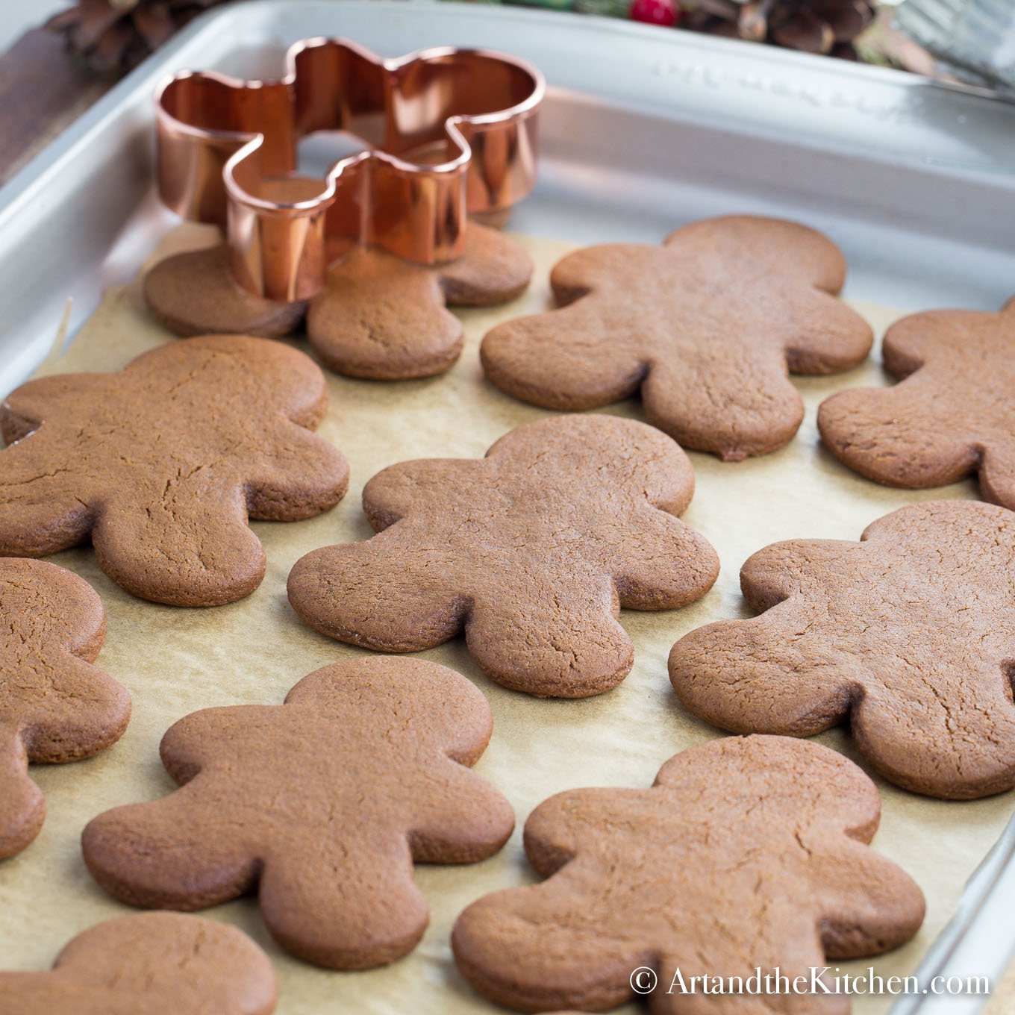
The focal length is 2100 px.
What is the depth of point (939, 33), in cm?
54.3
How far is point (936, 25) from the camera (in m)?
0.54
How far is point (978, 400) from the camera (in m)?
0.46
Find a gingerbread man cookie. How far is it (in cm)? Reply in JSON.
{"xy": [317, 810], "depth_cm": 35.8}
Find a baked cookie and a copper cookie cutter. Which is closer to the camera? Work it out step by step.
Baked cookie: pixel (518, 553), depth ≈ 41.2 cm
Copper cookie cutter: pixel (364, 194), depth ≈ 50.0 cm
Depths: 41.2 < 50.0
Closer to the camera: baked cookie
